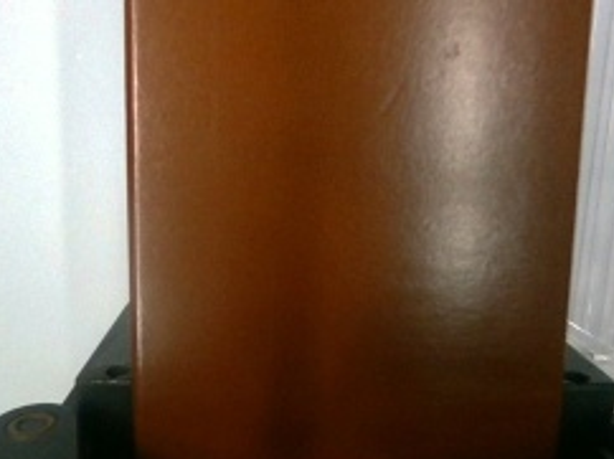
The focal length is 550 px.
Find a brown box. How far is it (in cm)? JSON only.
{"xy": [353, 292], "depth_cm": 6.7}
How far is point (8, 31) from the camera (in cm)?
18.6
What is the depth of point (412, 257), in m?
0.066
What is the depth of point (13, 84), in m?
0.190
